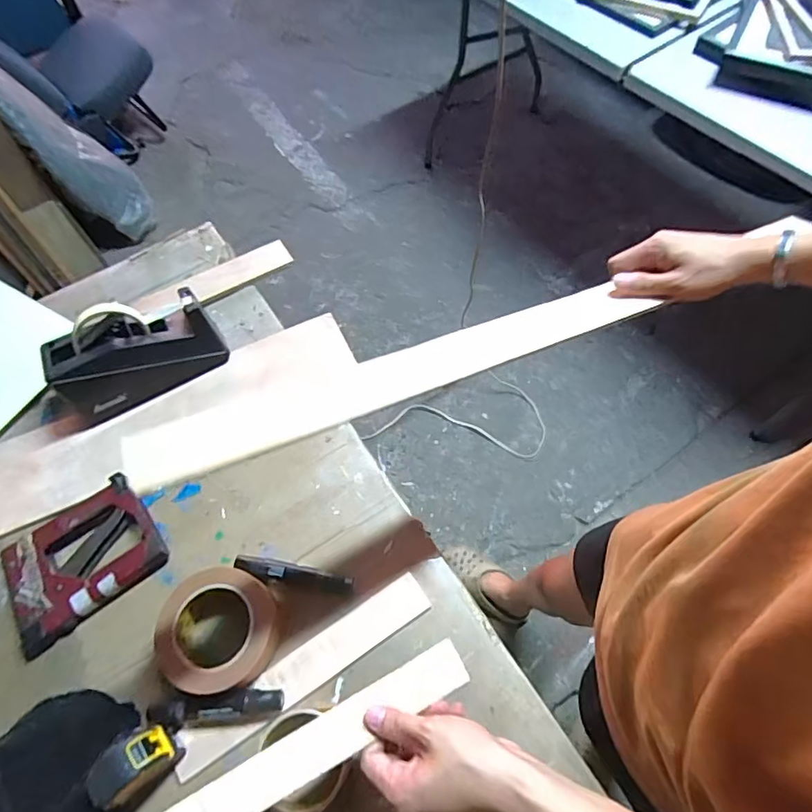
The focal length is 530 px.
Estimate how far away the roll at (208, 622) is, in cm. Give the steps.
Edges: (215, 566), (215, 694)
True span ≈ 13.1 cm
Span in pixels = 694 - 566 = 128 px
Depth = focal length · true span / span in pixels = 530 · 13.1 / 128 = 54.2 cm
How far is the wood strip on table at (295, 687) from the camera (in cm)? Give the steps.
Edges: (176, 768), (424, 589)
True span ≈ 31.6 cm
Span in pixels = √((424 - 176)² + (768 - 589)²) = 306 px
Depth = focal length · true span / span in pixels = 530 · 31.6 / 306 = 54.7 cm
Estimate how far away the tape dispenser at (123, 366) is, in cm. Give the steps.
Edges: (51, 388), (205, 311)
True span ≈ 22.3 cm
Span in pixels = √((205 - 51)² + (388 - 311)²) = 172 px
Depth = focal length · true span / span in pixels = 530 · 22.3 / 172 = 68.7 cm
